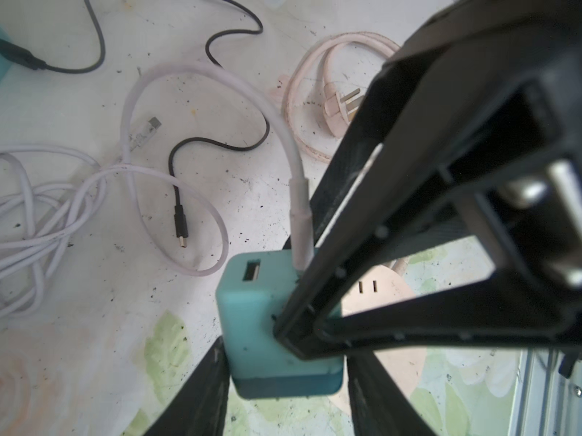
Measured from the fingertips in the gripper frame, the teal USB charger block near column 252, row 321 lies 11 mm left, 24 mm up and 7 mm back.
